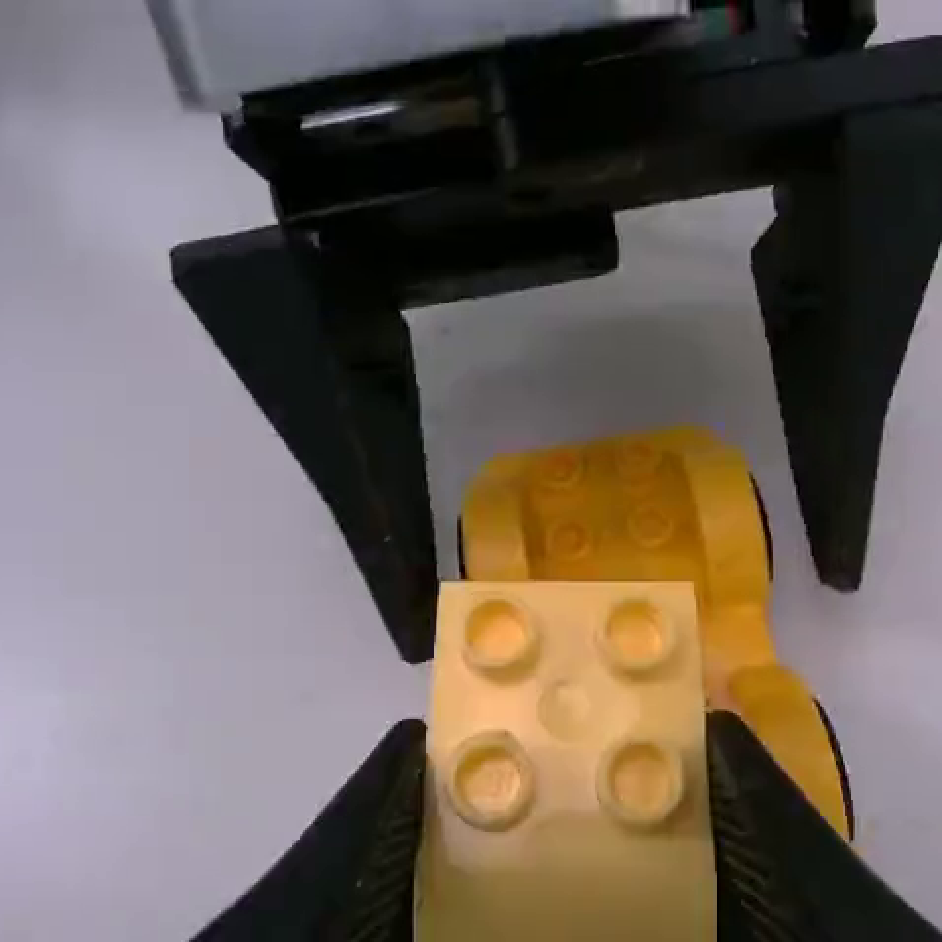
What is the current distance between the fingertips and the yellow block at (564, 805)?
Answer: 0.009 metres from the fingertips.
